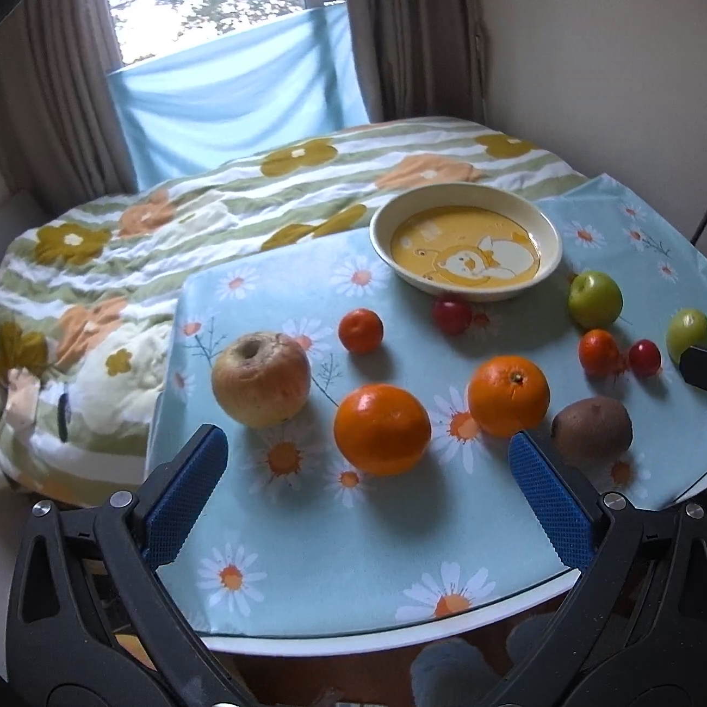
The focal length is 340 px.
If a strip of tape covers one side edge of the picture far enough to hide the kiwi but not the orange near (382, 430), which edge is it on: left or right? Answer in JSON. Answer: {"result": "right"}
Once the picture is rotated 180 degrees, which would have the larger top-origin y pixel value, the orange near (382, 430) or the apple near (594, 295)? Answer in JSON. Answer: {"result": "the apple"}
To swap the kiwi and the orange near (382, 430), which way should someone at the camera slide the orange near (382, 430), right or left? Answer in JSON. Answer: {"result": "right"}
Is a left pan the correct fix for the apple being off-centre? Answer in JSON. Answer: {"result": "no"}
Suppose the apple gets bumped rightward in the photo. Does that move it toward the centre? Answer in JSON. Answer: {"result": "no"}
